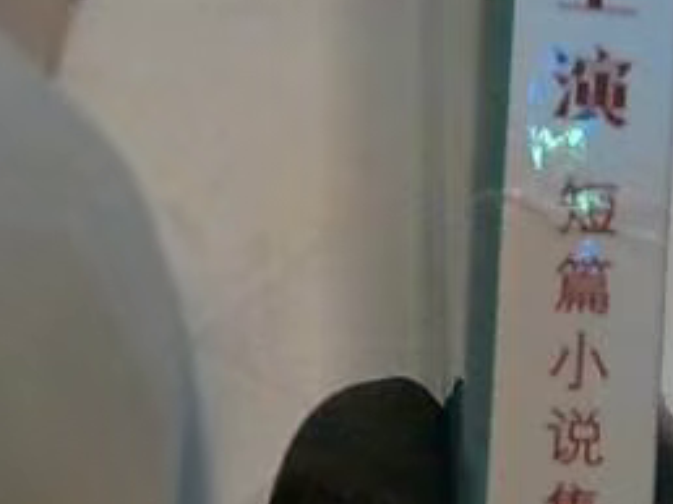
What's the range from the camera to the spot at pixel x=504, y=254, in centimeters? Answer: 6.1 cm
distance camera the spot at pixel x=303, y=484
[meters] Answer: 0.075 m
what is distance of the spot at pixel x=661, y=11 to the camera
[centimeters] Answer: 6.4 cm
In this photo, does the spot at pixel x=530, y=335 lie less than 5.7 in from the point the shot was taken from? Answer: yep
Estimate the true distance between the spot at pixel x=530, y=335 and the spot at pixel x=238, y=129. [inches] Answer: 20.2 in
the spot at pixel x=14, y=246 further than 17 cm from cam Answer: yep
